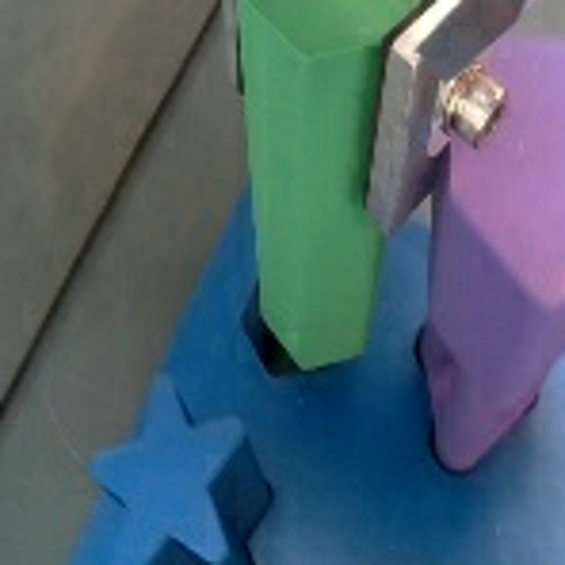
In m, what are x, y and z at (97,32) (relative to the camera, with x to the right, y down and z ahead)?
(-0.102, -0.104, 0.325)

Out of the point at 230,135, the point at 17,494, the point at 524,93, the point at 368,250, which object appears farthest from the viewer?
the point at 230,135

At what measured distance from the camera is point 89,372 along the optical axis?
0.961ft

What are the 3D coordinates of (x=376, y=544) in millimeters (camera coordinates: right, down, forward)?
(31, 64, 197)

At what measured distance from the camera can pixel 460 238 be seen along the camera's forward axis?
0.131 meters

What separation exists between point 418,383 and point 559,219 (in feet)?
0.342

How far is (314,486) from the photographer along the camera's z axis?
20.7cm

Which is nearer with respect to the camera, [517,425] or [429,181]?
[429,181]

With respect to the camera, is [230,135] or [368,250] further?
[230,135]

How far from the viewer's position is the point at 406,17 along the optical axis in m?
0.119

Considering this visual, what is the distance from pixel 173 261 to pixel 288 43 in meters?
0.203

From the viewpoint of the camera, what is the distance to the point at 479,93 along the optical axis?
4.69 inches

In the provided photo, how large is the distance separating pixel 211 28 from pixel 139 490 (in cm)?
26.8

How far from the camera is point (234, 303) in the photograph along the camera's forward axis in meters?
0.239

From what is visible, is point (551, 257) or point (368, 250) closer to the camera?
point (551, 257)

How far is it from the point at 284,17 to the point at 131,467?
0.099 metres

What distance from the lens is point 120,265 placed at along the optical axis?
1.033ft

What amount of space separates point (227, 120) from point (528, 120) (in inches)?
9.06

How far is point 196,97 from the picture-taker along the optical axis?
35.4 cm

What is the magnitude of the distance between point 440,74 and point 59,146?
0.245 meters

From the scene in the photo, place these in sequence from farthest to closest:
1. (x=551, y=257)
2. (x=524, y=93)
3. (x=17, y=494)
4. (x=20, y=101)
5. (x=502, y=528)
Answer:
1. (x=20, y=101)
2. (x=17, y=494)
3. (x=502, y=528)
4. (x=524, y=93)
5. (x=551, y=257)

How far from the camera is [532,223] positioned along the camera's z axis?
12.0 cm

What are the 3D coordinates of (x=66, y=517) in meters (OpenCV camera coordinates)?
(-0.095, 0.077, 0.267)
